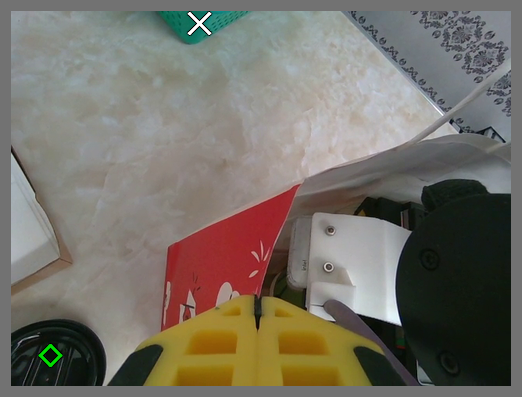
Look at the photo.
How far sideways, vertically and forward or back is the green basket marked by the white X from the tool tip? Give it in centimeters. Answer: Left by 6.9 cm, up by 10.3 cm, forward by 34.3 cm
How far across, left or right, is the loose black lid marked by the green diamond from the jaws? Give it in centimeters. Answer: Left by 17.8 cm
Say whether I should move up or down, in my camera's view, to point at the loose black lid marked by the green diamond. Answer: Down
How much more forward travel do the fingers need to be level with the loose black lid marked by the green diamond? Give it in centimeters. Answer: 10.6 cm
